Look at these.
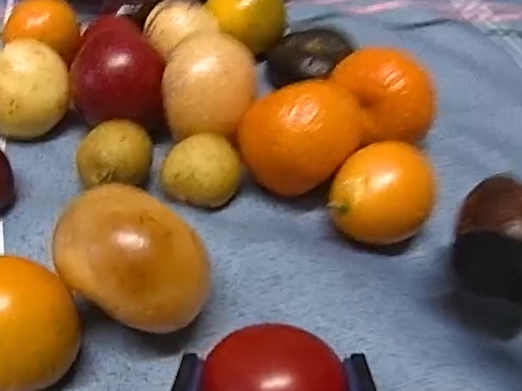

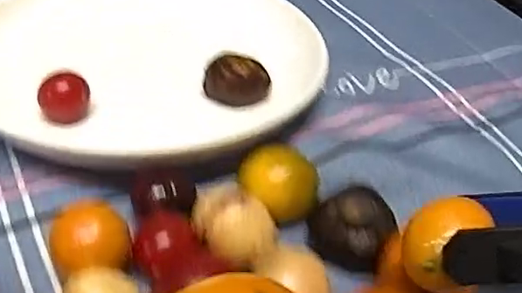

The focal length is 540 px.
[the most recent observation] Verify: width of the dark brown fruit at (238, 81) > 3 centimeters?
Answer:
Yes.
